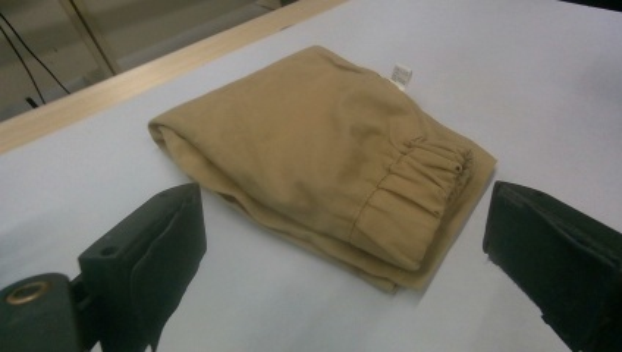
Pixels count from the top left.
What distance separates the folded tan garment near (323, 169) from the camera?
0.19 metres
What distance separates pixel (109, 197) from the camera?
0.23 metres
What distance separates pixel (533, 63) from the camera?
0.32 metres
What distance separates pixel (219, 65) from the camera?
0.34 metres
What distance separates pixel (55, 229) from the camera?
0.21 metres
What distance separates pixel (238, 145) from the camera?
0.22 metres
